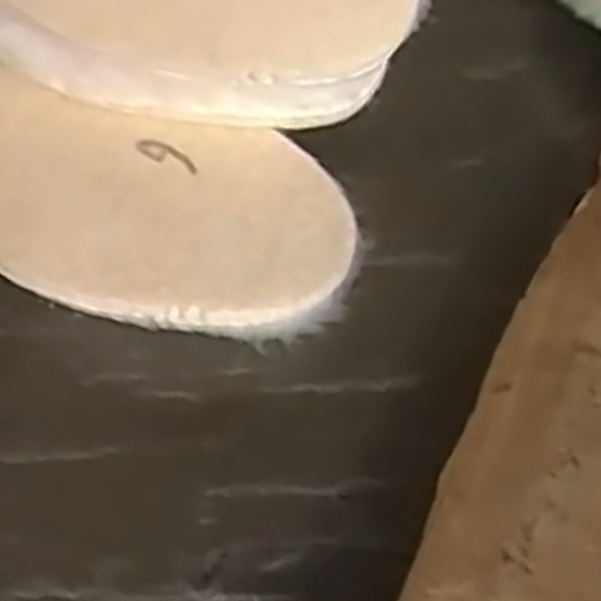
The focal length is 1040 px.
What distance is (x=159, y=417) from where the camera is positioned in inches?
12.32

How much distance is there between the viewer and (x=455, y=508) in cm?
24.7

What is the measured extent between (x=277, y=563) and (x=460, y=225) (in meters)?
0.140

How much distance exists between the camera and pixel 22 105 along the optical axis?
36.0 cm

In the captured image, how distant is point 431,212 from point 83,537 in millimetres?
164

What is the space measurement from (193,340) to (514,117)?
0.506 feet

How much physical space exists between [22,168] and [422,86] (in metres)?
0.152

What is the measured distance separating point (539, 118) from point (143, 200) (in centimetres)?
15.5

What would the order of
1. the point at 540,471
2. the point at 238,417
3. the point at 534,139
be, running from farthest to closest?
the point at 534,139
the point at 238,417
the point at 540,471

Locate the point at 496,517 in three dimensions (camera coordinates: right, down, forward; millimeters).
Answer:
(44, 50, 243)

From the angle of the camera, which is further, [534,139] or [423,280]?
[534,139]

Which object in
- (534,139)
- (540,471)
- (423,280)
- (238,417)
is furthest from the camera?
(534,139)

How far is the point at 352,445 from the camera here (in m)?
0.309

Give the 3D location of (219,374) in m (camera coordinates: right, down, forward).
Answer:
(-0.026, 0.023, 0.324)

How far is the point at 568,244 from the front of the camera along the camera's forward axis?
30.9 cm

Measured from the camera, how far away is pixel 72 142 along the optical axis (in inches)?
13.88

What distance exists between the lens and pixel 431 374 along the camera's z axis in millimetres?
323

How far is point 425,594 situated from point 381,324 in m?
0.122

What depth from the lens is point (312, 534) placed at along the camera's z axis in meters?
0.292

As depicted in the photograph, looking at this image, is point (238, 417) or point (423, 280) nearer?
point (238, 417)

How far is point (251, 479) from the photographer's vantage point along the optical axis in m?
0.301

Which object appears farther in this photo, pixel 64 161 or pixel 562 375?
pixel 64 161

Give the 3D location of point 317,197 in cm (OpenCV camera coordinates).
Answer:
(0.5, -3.3, 33.9)
